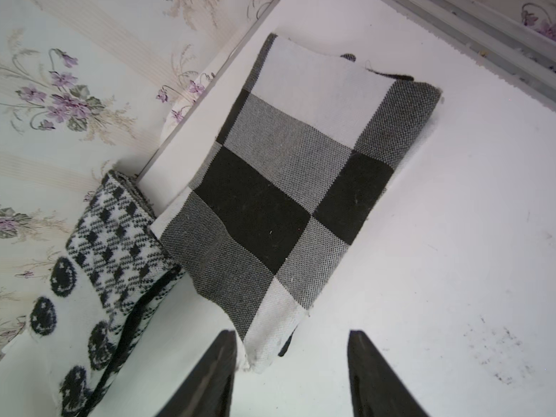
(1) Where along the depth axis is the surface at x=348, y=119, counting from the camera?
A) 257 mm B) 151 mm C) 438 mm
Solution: A
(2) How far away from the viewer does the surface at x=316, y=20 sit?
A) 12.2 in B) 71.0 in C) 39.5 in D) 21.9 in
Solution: A
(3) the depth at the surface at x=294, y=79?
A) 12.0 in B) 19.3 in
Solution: A
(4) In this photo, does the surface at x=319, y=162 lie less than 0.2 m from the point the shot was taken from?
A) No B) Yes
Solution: A
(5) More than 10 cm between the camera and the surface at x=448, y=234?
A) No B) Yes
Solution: B
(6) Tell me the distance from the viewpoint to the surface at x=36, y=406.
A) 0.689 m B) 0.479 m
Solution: B
